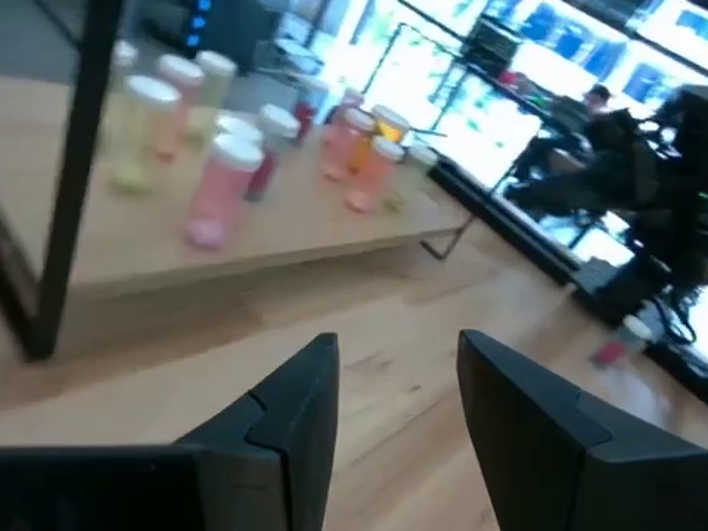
the spot at pixel x=309, y=494 z-depth (centimeters): 7.3
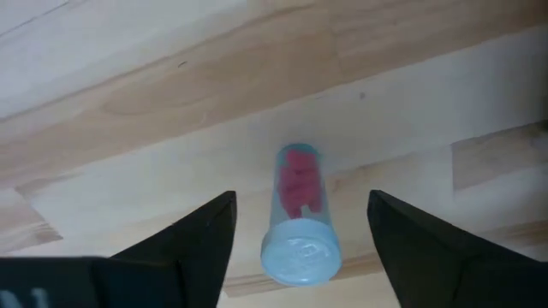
the spot at pixel x=425, y=138 z-depth (centimeters): 14.4
